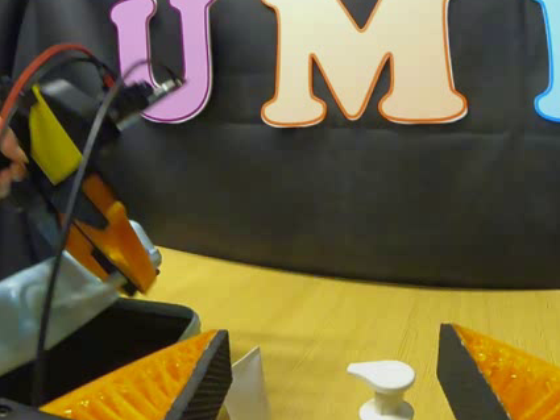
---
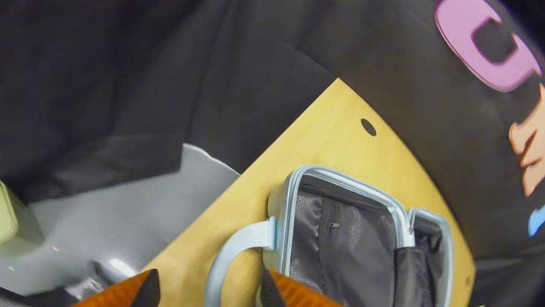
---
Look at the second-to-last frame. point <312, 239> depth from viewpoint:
83.0 centimetres
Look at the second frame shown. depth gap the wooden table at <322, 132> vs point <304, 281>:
24.9 centimetres
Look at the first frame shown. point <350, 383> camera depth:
52.6 centimetres
